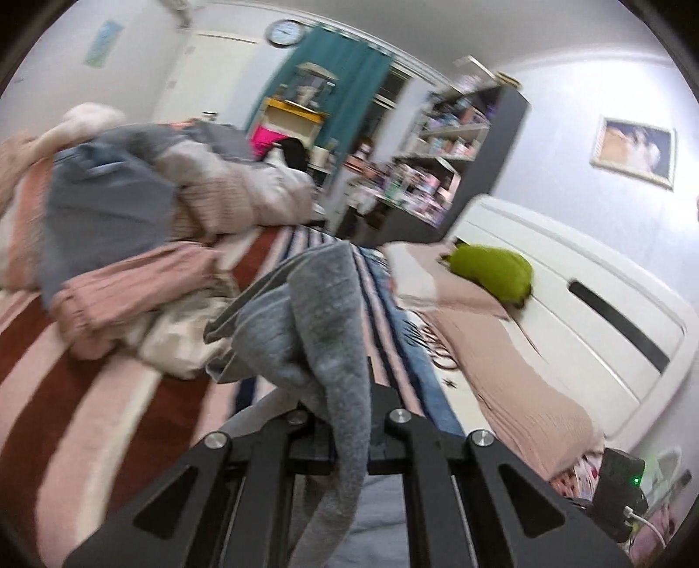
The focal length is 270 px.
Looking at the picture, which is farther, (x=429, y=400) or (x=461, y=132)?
(x=461, y=132)

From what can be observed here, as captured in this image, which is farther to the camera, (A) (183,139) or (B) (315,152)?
(B) (315,152)

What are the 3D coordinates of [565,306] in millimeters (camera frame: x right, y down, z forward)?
(807, 46, 752)

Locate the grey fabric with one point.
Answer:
(323,315)

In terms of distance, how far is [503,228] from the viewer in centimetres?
117.5

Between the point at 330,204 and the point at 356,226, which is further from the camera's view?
the point at 330,204

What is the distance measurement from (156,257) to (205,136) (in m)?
0.567

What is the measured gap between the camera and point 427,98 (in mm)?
2317

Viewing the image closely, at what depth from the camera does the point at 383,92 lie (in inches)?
94.58

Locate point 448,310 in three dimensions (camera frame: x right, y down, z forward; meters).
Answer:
(0.342, 0.054, 0.859)

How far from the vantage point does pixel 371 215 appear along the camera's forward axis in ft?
5.990

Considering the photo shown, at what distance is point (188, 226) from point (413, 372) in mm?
653

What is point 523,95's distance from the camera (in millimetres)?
1166

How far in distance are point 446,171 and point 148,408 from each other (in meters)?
2.247

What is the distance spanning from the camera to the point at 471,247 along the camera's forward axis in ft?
3.266

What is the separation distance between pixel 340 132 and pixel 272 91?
861mm

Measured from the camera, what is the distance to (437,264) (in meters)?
1.107

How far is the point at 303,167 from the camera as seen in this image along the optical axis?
1852 mm
